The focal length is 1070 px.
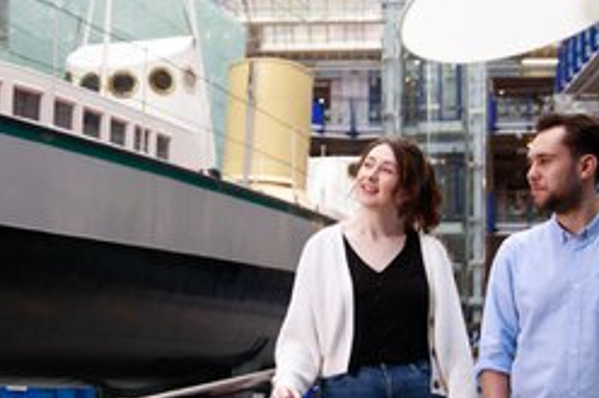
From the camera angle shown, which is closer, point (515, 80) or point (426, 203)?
point (426, 203)

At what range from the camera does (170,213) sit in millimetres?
7239

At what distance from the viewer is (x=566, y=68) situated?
89.4 feet

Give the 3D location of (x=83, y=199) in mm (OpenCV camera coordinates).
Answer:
(-1293, -2, 6297)

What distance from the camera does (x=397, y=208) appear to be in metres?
2.49

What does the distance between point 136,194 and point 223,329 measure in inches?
86.3

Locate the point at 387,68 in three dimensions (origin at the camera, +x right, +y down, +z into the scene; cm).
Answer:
(115, -173, 1460)

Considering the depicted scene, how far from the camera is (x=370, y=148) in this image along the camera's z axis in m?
2.60

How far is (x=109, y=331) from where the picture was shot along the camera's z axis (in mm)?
7186

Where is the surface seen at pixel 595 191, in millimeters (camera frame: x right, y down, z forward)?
(614, -13, 2342)

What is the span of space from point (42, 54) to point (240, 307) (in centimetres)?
440

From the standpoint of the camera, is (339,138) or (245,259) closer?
(245,259)

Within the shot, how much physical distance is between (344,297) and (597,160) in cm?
61

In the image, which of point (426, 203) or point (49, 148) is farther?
point (49, 148)

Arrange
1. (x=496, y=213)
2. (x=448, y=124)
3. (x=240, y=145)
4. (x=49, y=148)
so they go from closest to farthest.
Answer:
(x=49, y=148) → (x=240, y=145) → (x=448, y=124) → (x=496, y=213)

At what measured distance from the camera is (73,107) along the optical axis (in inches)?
279

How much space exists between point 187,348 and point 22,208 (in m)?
2.85

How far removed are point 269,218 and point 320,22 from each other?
29.3 meters

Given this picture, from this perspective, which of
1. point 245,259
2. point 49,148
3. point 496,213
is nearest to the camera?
point 49,148

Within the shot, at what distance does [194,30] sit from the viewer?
32.7 ft

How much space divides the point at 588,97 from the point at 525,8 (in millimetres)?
22627

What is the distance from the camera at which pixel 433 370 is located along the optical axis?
2428mm

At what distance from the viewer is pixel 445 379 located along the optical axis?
243 cm
